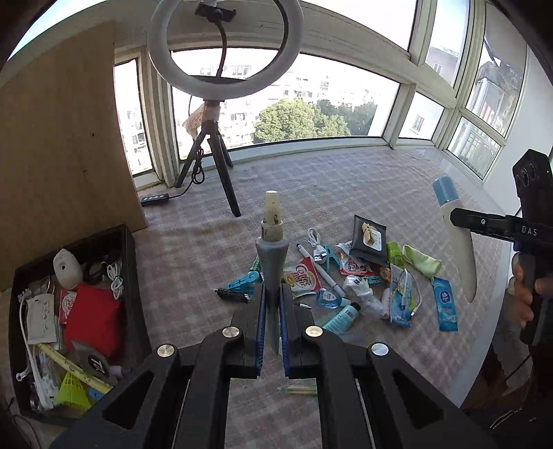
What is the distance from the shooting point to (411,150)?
0.868 meters

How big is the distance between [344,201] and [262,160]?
0.250 meters

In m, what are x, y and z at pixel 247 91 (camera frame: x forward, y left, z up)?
(0.300, 0.043, 0.244)

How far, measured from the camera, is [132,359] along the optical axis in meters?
0.212

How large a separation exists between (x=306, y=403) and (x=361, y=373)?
0.739 ft

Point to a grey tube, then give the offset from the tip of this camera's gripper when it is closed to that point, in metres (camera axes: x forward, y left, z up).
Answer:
(271,257), offset (-0.023, 0.000, 0.023)

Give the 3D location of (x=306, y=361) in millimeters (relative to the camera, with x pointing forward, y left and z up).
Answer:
(67, -12, -47)

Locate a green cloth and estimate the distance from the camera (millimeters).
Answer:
(423,264), 367 millimeters

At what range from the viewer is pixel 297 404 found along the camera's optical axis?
21.0 cm

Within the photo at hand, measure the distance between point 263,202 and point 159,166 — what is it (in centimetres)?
26.0

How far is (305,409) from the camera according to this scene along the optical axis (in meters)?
0.205

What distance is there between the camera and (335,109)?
0.603 meters

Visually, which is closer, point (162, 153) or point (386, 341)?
point (386, 341)

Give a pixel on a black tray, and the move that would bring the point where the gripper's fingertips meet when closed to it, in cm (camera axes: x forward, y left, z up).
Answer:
(130,276), offset (13.0, 21.3, -2.9)

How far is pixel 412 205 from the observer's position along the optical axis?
1.728 ft

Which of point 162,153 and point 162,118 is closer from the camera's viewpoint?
point 162,118

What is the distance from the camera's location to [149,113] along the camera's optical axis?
32.1 cm

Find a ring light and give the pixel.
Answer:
(221, 45)

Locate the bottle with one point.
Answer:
(460, 256)

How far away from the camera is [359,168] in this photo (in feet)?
2.008

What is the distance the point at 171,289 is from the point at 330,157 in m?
0.582

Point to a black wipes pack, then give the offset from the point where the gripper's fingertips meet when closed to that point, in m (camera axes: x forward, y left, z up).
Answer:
(368, 237), offset (0.239, -0.179, 0.030)

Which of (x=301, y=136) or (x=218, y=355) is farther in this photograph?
(x=301, y=136)
